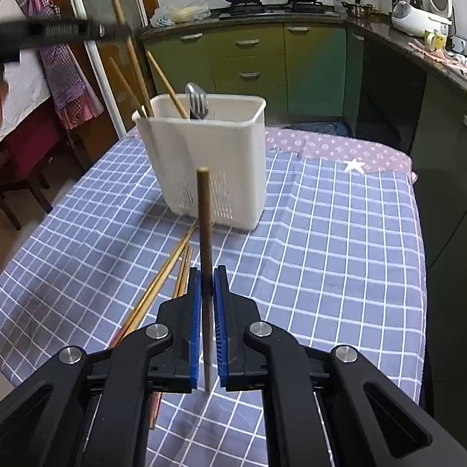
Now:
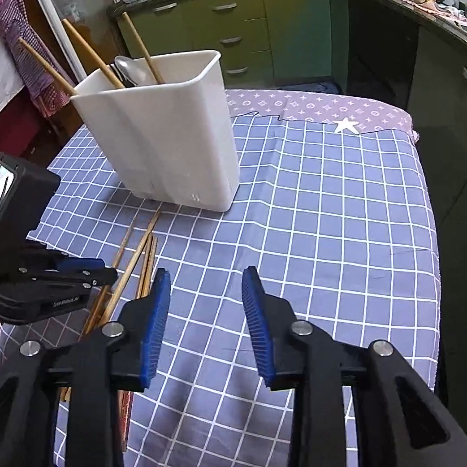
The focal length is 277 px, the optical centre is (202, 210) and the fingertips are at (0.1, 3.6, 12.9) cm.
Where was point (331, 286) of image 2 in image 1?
[336, 293]
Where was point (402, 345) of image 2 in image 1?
[393, 342]
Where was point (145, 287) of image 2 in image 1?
[182, 287]
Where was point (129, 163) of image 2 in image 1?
[174, 182]
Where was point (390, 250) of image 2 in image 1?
[384, 268]
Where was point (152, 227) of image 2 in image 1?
[189, 238]
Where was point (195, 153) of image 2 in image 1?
[237, 179]
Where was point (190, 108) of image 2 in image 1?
[240, 143]
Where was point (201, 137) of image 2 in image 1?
[245, 167]
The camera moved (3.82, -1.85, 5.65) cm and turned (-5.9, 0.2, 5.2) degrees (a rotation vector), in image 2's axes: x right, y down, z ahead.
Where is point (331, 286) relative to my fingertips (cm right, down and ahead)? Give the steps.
In image 1: (336, 293)
Lens distortion: noticeable, but triangulation still works here
With the camera's turn undone = (336, 293) rotated by (5.9, -0.2, -5.2) degrees = (337, 251)
Shift in y = 251 − 286 = -35 px
Pixels from centre = 251 − 210 = 41 px
Depth = (focal length × move down − pixels from centre × move ahead) / shift = (277 × (-1.85) − 41 × 5.65) / (-35) = (-512.45 − 231.65) / (-35) = -744.1 / (-35) = 21.3 cm
Right of the camera ≈ 11.1 cm
Down from the camera ≈ 6.5 cm
From the fingertips = (right, down, depth) − fingertips = (11.1, 6.5, 21.3) − (0.1, 3.6, 12.9) = (11.0, 2.9, 8.4) cm
Between the fingers? no
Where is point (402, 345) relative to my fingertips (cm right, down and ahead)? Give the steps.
In image 1: (393, 342)
Lens distortion: too large to triangulate
Depth ≈ 16.8 cm
Right of the camera ≈ 17.0 cm
Down from the camera ≈ 11.4 cm
From the fingertips = (right, down, depth) − fingertips = (17.0, 11.4, 16.8) − (0.1, 3.6, 12.9) = (16.9, 7.8, 3.9) cm
Between the fingers? no
